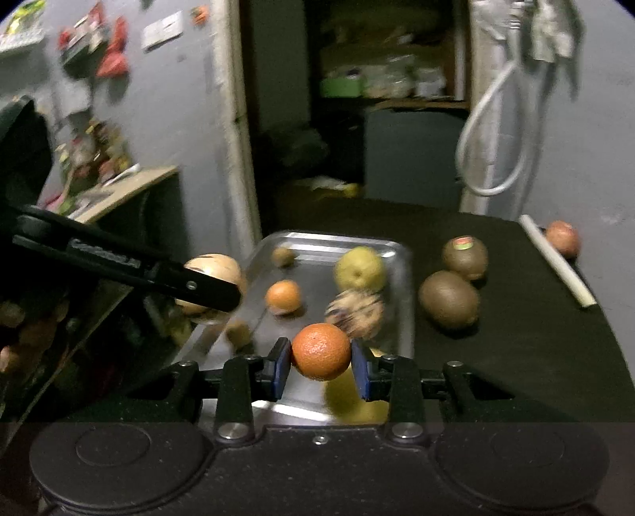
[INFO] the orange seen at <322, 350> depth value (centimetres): 14.0
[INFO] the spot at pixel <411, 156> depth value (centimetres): 107.9
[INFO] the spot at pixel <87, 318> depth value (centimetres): 83.4
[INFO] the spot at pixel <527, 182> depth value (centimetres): 61.3
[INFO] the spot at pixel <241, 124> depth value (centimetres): 84.9
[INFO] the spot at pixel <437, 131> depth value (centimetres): 99.5
